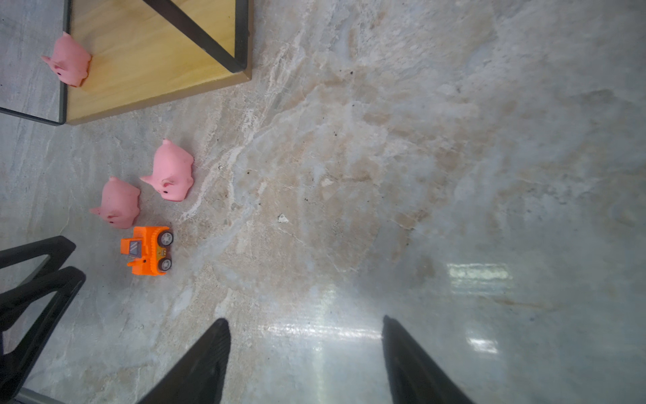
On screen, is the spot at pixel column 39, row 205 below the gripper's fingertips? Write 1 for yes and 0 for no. 0
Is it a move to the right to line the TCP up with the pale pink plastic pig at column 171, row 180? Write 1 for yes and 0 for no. 0
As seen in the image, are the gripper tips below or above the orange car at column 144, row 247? below
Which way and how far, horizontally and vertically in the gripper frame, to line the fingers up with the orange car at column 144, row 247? 14.4 cm left, then 3.9 cm down
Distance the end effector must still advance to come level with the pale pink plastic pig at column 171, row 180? 11.8 cm
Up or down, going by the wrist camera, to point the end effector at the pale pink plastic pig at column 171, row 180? up
